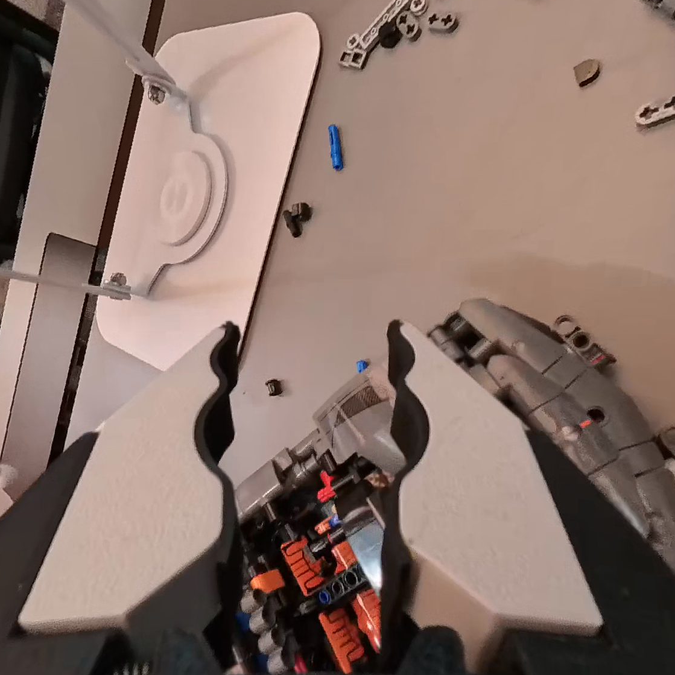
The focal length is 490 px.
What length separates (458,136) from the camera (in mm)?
230

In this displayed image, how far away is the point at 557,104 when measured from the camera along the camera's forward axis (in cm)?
20.7

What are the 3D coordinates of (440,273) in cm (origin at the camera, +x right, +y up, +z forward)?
(4.5, 2.7, 22.5)

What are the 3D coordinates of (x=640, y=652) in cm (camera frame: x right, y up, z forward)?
(3.6, -3.8, 5.7)

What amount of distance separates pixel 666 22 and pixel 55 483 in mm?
240

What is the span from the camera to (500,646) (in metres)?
0.060

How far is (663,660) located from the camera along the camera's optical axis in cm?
5.6

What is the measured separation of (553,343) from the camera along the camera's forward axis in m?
0.170

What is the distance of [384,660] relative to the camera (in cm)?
18.3

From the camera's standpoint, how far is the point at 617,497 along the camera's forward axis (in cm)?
14.1

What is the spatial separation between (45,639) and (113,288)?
0.989ft

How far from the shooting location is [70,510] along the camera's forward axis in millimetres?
72

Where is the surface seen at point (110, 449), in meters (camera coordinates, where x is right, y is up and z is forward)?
(-0.042, -0.021, 0.084)

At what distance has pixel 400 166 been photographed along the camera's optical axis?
9.64 inches
